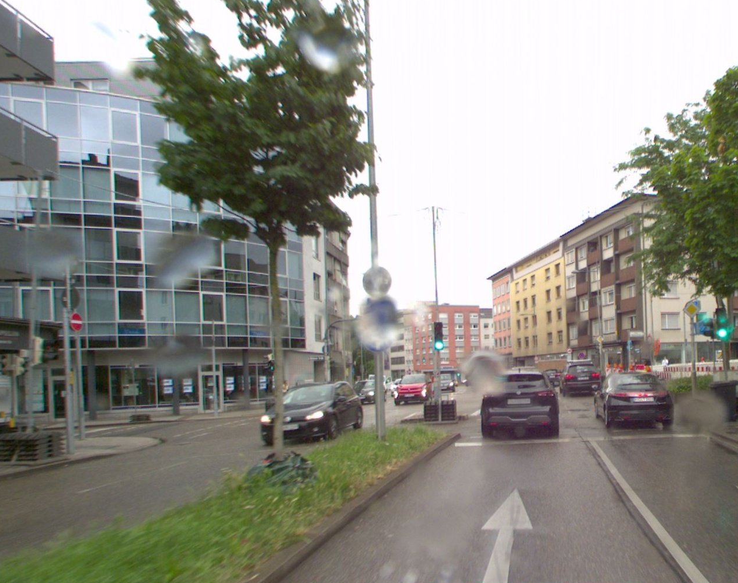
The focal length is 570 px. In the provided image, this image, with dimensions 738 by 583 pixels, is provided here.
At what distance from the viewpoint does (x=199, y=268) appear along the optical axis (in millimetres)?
34426

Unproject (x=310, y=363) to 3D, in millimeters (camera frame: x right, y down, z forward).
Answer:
(-3742, 5091, 42136)

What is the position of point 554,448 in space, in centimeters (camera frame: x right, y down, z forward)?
(354, 294, 1016)

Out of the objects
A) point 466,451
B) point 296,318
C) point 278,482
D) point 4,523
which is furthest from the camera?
point 296,318

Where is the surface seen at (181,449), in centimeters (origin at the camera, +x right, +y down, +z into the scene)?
(-441, 391, 1520)

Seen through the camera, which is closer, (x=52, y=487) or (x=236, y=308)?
(x=52, y=487)

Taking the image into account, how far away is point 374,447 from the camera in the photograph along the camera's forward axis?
927 centimetres

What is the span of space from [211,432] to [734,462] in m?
17.1

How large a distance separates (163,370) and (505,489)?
3392cm

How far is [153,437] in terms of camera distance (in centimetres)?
2101

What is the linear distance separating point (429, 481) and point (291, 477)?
2.21 meters

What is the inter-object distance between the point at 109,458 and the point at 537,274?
6593 cm

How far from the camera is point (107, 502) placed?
8373mm

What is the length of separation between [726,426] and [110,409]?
30.3m

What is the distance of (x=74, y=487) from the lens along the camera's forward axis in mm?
10457

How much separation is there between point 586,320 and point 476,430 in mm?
51764

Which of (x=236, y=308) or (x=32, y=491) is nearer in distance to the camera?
(x=32, y=491)

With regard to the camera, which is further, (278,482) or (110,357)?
(110,357)

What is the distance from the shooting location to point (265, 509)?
5.66 m

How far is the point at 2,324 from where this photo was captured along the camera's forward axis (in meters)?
15.2

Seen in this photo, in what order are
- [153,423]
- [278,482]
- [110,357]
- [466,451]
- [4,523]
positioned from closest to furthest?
1. [278,482]
2. [4,523]
3. [466,451]
4. [153,423]
5. [110,357]

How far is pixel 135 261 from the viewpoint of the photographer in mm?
33343

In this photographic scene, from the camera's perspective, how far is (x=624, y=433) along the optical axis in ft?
40.6
